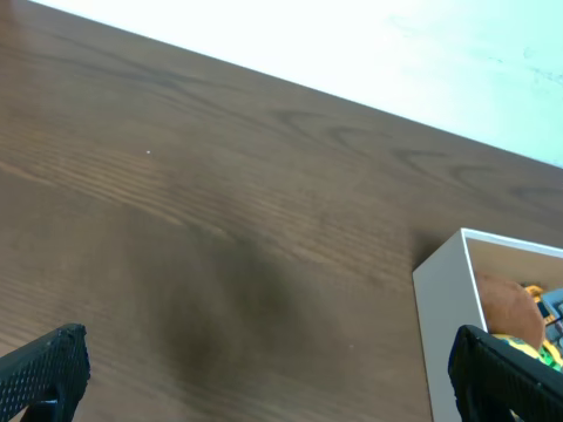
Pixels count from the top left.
pixel (192, 363) range from camera: 35.3 cm.
pixel (180, 106) z-depth: 56.0 cm.
estimated depth of pixel (413, 76): 60.6 cm.
pixel (311, 266) distance to camera: 44.7 cm.
measured depth of pixel (364, 263): 46.9 cm.
measured depth of pixel (87, 93): 53.3 cm.
